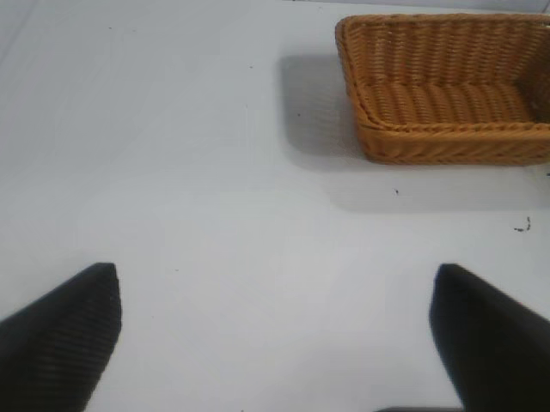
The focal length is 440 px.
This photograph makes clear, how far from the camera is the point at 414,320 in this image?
1.164ft

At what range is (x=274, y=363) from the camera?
1.089 feet

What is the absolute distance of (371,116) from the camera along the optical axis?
1.289 ft

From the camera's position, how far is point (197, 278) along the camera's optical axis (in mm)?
370

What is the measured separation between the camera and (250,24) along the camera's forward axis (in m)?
0.59

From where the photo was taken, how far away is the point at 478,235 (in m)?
0.40

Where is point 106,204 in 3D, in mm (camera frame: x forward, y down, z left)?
(413, 9, 160)

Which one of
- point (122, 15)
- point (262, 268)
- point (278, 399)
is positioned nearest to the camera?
point (278, 399)

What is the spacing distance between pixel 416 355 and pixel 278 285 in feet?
0.39

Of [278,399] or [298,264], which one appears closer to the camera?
[278,399]

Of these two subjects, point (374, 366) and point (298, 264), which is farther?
point (298, 264)

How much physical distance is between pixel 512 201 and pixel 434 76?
174 millimetres

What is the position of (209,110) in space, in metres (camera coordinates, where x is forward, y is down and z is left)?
(0.490, -0.093, 0.078)

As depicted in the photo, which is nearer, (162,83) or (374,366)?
(374,366)

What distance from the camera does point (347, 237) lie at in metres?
0.40

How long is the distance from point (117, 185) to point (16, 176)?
0.321 feet

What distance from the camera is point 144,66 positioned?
527mm

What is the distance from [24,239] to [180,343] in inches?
6.76

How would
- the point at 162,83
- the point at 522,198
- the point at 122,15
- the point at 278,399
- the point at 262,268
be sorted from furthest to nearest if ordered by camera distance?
the point at 122,15
the point at 162,83
the point at 522,198
the point at 262,268
the point at 278,399

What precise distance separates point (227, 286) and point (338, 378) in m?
0.11

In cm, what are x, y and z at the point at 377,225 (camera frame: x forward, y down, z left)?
(40.7, 2.8, -8.9)

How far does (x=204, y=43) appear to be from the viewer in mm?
559

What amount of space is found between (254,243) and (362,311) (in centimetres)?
10.7
